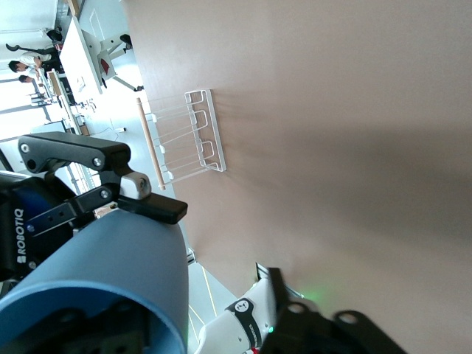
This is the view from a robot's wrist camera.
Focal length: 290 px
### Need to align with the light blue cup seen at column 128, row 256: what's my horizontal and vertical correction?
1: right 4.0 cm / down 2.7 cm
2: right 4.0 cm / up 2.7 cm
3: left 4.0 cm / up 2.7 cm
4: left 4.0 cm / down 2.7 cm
3

